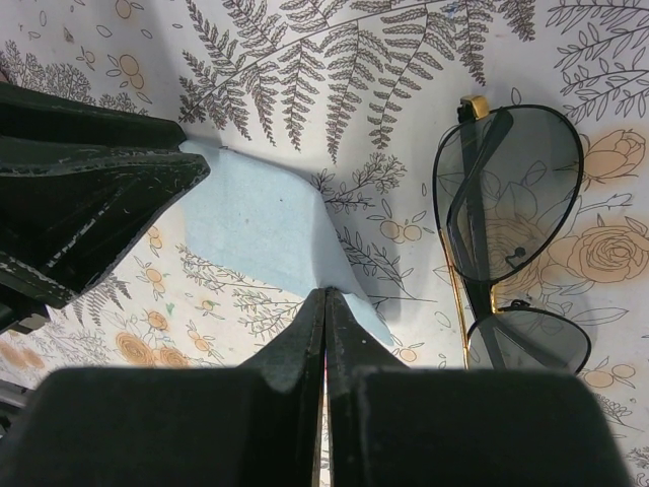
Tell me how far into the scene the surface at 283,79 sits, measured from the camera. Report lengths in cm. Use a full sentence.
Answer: The distance between the lens and the surface at 283,79 is 16.8 cm.
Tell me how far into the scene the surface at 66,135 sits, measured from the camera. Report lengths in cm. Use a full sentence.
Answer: The distance between the lens and the surface at 66,135 is 16.2 cm.
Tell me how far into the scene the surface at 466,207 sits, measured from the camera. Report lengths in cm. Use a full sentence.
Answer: The distance between the lens and the surface at 466,207 is 16.3 cm.
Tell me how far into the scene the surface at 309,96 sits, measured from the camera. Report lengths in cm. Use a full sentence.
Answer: The distance between the lens and the surface at 309,96 is 16.7 cm.
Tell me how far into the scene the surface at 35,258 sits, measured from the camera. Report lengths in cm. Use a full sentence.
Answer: The distance between the lens and the surface at 35,258 is 14.6 cm.
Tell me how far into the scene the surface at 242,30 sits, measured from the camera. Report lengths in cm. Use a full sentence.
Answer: The distance between the lens and the surface at 242,30 is 16.4 cm.
